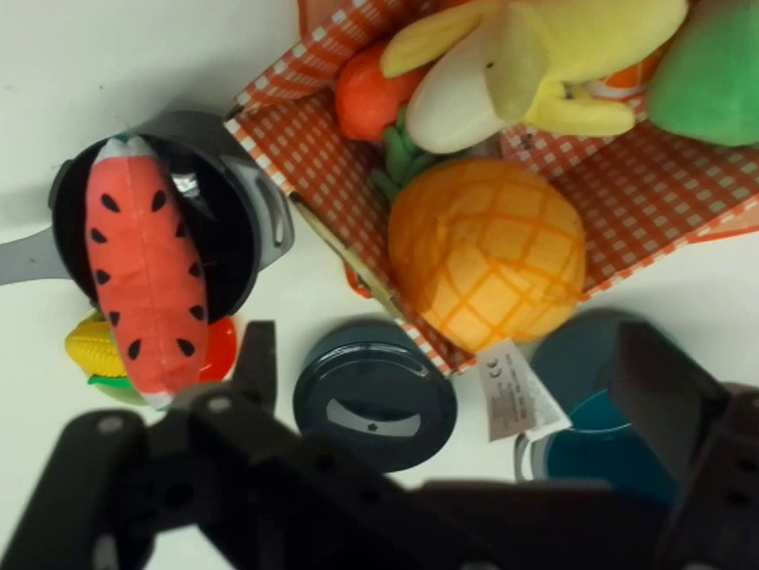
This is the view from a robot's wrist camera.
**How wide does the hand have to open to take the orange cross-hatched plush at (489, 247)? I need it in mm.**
89 mm

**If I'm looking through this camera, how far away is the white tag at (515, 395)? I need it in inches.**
10 in

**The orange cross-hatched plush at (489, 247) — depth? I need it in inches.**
10 in

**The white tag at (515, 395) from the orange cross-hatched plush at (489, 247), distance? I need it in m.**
0.06 m

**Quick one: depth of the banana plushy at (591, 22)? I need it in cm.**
25 cm

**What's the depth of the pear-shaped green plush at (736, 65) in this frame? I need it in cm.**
26 cm

